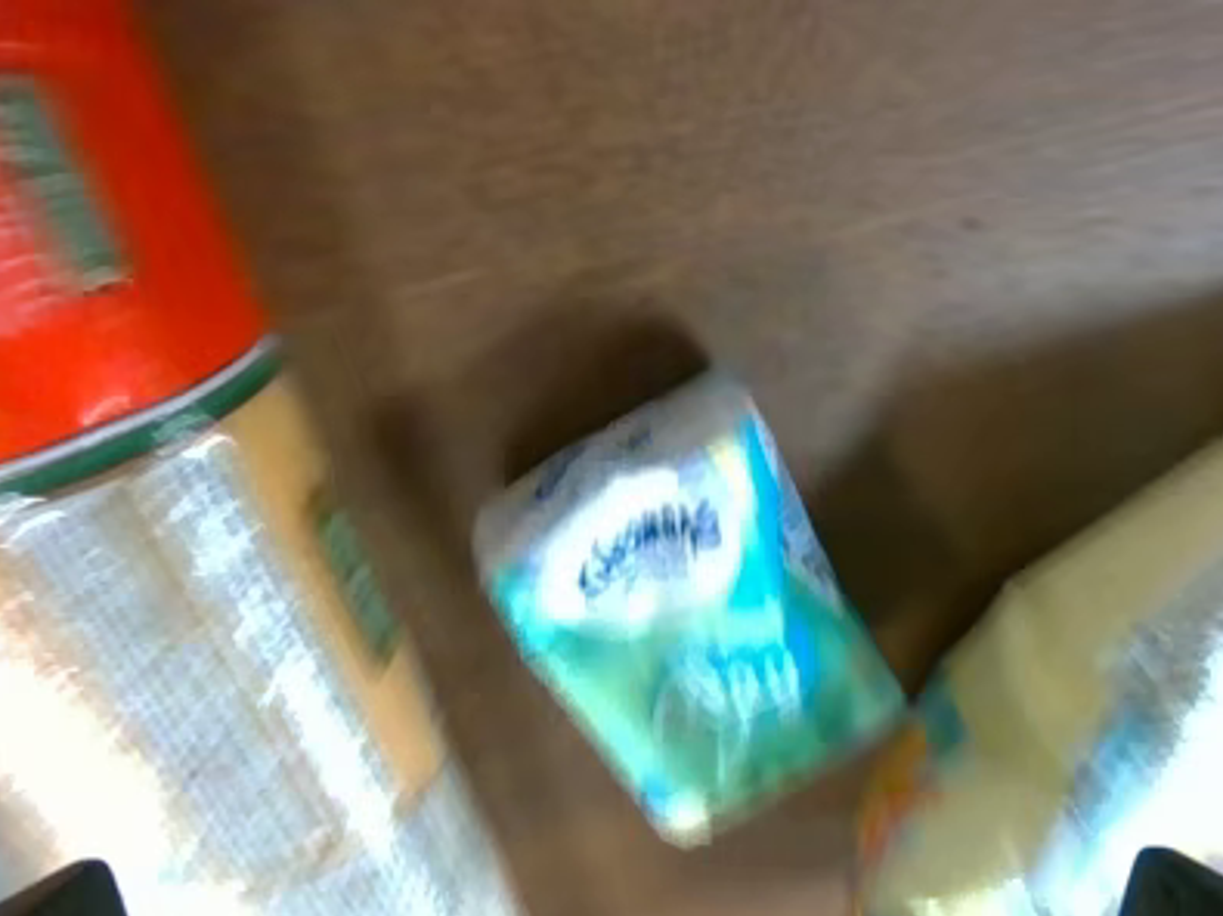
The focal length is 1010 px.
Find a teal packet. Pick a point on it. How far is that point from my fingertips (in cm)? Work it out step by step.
Where the fingertips would meet: at (621, 914), depth ≈ 9.5 cm
Teal packet: at (651, 561), depth ≈ 16.6 cm
Forward = object depth - fingertip depth = 16.6 - 9.5 = 7.1 cm
Right of the fingertips ≈ 0.4 cm
Down from the fingertips ≈ -3.3 cm
Straight-line distance = √(forward² + right² + down²) = √(7.1² + 0.4² + (-3.3)²) = 7.8 cm
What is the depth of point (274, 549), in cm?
15.8
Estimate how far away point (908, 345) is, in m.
0.18
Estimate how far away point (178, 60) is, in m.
0.14
